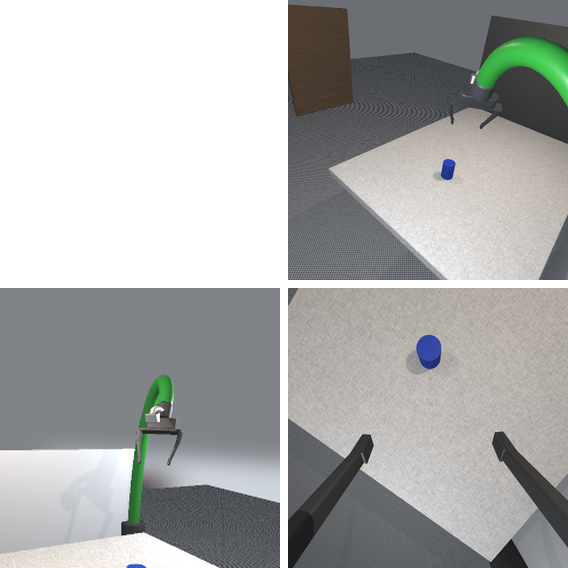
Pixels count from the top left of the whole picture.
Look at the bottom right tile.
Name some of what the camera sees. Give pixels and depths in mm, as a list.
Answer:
- cylinder (429,351): 331 mm

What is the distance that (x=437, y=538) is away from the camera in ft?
4.21

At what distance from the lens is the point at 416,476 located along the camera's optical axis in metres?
0.43

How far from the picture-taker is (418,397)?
0.41 meters

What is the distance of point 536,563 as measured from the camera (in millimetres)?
442

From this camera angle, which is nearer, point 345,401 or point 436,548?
point 345,401

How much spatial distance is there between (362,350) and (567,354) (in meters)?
0.45

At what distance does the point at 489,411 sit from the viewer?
401mm

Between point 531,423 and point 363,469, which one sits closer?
point 531,423

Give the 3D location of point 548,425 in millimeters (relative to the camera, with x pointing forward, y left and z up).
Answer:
(399, -274, 5)

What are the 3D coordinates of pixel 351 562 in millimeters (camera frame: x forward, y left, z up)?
(1336, 580, -1025)

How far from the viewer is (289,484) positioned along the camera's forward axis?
129.3cm

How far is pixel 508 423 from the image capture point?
15.84 inches

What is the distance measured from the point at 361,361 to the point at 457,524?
45.3 centimetres

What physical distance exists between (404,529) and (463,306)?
1.38 meters

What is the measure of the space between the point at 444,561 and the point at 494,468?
1.26m

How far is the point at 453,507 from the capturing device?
43.0cm
